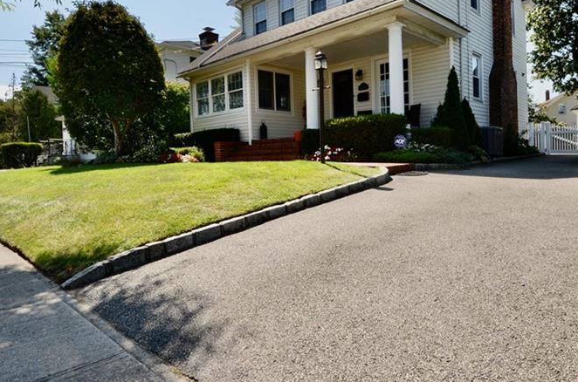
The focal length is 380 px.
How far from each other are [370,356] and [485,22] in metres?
15.3

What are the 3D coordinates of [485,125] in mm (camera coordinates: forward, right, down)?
(13624, 6959, -2391)

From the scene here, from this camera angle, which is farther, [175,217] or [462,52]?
[462,52]

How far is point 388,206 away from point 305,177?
6.83 feet

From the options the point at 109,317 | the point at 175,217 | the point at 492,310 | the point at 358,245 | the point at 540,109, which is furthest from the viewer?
the point at 540,109

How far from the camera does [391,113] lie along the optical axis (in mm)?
10469

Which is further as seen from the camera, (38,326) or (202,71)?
(202,71)

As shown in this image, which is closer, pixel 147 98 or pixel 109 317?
pixel 109 317

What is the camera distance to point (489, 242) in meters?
3.86

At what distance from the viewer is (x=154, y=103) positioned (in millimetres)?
14478

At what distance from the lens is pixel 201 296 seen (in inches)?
129

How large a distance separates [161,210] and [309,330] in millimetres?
3440

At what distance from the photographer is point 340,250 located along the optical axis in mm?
3968

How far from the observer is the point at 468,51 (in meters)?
12.6

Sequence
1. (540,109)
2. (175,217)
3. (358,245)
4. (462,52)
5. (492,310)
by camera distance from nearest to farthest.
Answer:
(492,310), (358,245), (175,217), (462,52), (540,109)

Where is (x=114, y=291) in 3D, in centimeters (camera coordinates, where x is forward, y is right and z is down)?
(360, -160, 91)

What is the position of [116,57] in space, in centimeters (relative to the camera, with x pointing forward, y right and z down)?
(1340, -630, -488)

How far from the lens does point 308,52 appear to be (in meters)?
12.0

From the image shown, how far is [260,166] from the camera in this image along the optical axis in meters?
8.75

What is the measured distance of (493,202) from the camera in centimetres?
543

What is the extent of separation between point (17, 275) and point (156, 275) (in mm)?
1717

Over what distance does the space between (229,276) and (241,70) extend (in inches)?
493

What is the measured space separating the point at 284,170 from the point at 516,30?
1428cm
